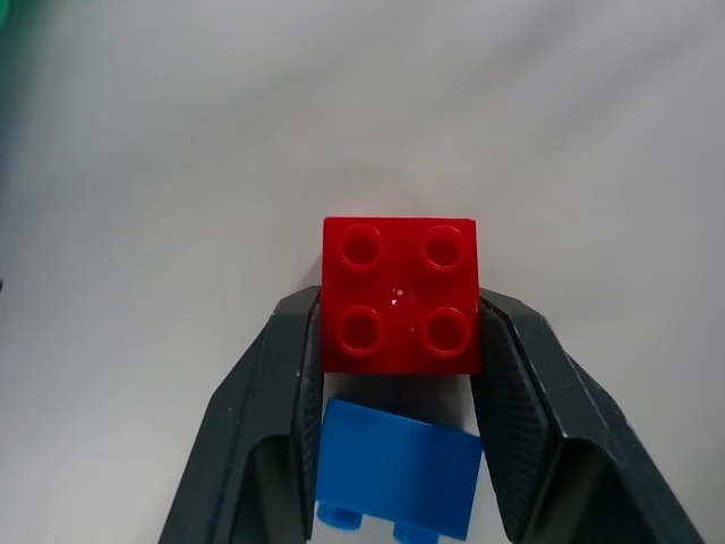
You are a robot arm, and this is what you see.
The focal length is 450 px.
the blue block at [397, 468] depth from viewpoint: 89 millimeters.
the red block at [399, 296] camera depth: 91 millimeters.
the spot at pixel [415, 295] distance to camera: 90 millimeters.
